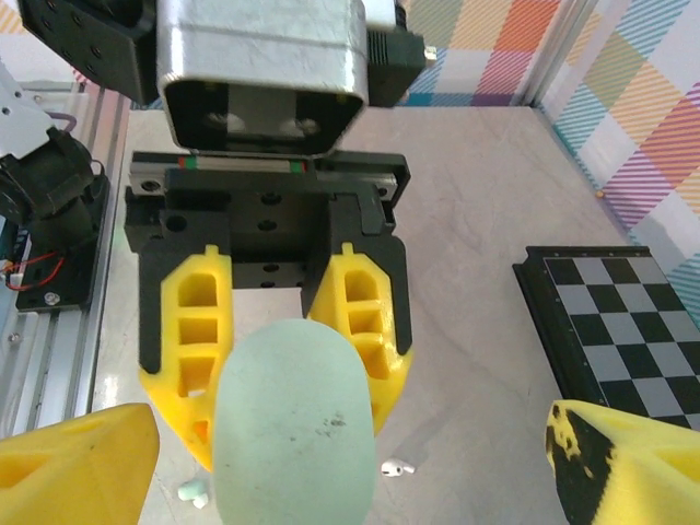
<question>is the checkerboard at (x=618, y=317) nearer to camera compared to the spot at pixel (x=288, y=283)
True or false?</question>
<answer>False</answer>
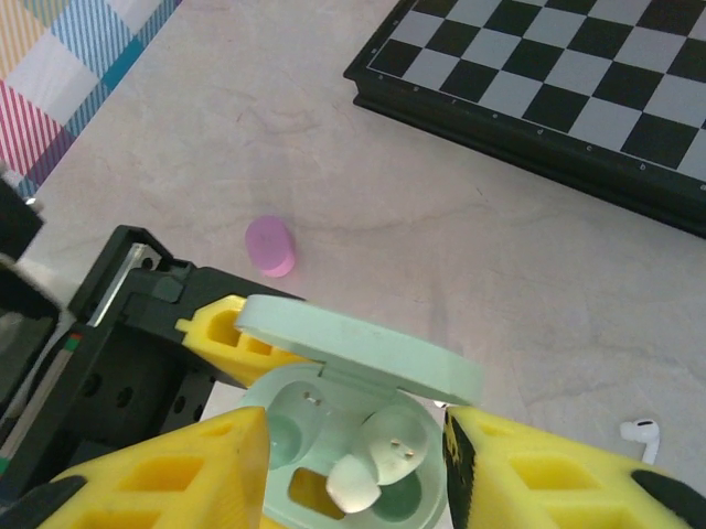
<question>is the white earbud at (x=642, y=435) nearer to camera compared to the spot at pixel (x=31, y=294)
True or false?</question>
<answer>False</answer>
